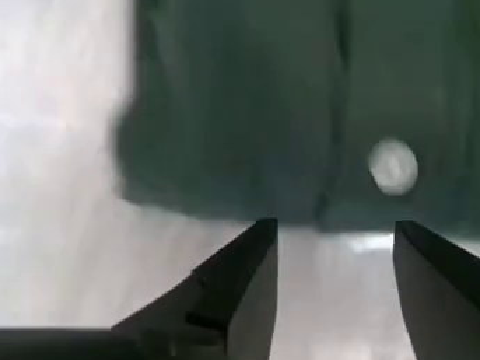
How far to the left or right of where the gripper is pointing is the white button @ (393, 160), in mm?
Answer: 24 mm to the right
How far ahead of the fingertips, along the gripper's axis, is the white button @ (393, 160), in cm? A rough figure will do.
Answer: 5 cm
